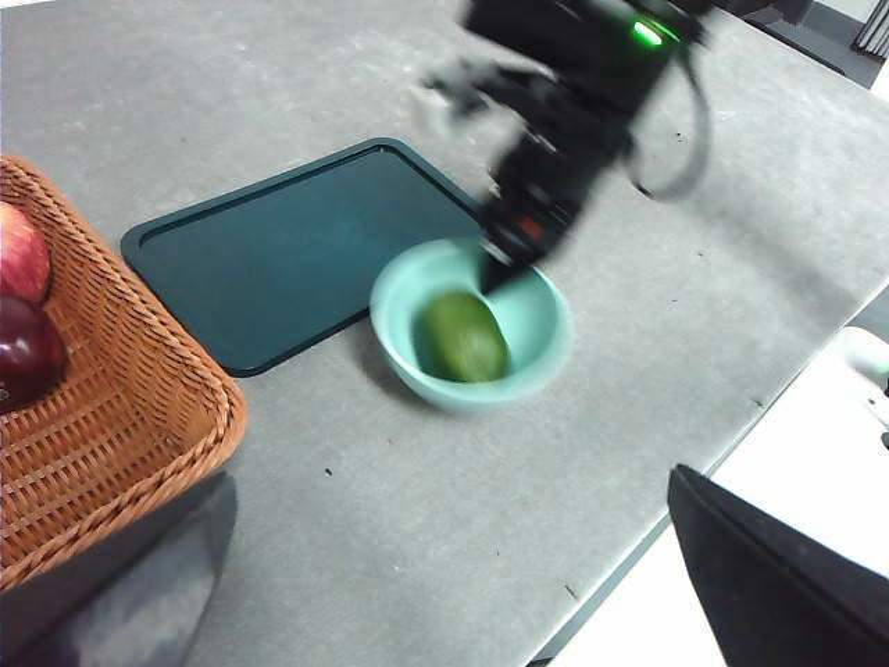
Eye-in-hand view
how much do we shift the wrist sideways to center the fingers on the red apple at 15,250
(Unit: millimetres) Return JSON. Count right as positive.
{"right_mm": -257}
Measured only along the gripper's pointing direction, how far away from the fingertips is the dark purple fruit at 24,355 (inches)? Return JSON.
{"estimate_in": 8.3}
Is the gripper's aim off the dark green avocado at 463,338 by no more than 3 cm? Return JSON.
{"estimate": false}
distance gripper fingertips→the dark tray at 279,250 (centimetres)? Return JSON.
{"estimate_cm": 39.8}
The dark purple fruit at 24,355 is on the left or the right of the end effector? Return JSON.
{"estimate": "left"}
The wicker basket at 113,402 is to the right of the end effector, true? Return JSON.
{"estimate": false}
